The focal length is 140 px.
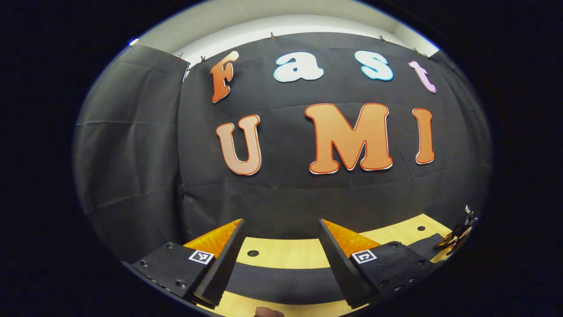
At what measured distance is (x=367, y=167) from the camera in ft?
1.589

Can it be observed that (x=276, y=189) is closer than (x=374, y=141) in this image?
No

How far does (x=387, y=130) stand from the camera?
438mm

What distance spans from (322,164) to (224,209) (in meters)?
0.641

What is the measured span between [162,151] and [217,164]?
0.379 meters

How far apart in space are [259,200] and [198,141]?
53.3 centimetres

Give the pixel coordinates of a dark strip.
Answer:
(281,279)

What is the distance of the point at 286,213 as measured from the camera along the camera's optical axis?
632 mm

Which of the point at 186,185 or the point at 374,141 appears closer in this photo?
the point at 374,141

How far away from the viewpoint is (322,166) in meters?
0.548

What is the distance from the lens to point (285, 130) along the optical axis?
1.927ft

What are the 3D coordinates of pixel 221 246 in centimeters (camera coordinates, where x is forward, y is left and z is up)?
(8.9, 5.0, -8.0)

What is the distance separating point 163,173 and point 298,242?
885 millimetres

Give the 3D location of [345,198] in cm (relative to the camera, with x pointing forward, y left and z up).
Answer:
(54.5, -28.1, -18.3)

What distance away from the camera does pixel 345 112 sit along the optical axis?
0.494 m

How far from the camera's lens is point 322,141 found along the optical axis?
1.758 feet

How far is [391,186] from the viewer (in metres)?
0.454
